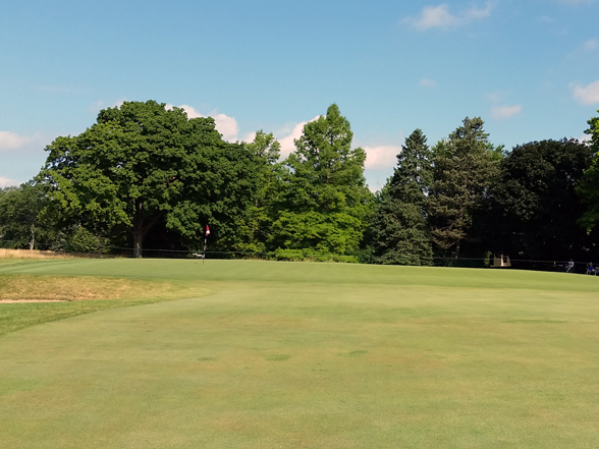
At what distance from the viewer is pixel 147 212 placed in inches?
2212

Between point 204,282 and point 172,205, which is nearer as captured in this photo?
point 204,282

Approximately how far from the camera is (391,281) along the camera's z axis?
107 ft

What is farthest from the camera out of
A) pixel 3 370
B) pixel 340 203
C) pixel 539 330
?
pixel 340 203

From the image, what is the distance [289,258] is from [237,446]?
61.9 metres

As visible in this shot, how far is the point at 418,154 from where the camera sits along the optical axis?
76.4 metres

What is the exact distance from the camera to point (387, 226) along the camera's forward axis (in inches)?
2767

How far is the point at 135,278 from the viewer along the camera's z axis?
2751cm

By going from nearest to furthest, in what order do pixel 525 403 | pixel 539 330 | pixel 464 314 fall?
1. pixel 525 403
2. pixel 539 330
3. pixel 464 314

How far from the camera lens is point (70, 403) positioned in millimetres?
5800

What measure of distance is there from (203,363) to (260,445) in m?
3.41

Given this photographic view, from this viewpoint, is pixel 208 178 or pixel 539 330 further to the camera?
pixel 208 178

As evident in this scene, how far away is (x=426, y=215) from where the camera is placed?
7856cm

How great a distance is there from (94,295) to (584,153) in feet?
181

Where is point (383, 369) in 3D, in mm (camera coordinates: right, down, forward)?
(1198, 2063, 7453)

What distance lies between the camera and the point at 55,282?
23997 mm

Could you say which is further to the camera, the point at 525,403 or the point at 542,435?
the point at 525,403

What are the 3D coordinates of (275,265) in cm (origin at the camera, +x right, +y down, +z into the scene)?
(-200, 341, 4391)

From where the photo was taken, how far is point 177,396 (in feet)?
19.9

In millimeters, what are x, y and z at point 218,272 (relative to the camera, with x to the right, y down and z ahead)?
(-5324, 3149, 34513)

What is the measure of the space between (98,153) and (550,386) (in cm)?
5132

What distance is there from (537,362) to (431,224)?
224 ft

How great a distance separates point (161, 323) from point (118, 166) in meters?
44.6
